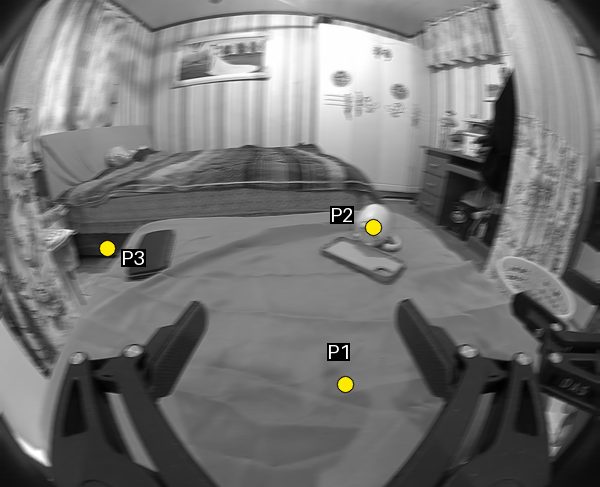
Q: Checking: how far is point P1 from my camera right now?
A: The depth is 193 mm.
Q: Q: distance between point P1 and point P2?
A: Roughly 301 mm in a straight line.
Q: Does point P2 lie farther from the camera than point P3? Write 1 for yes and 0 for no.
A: 0
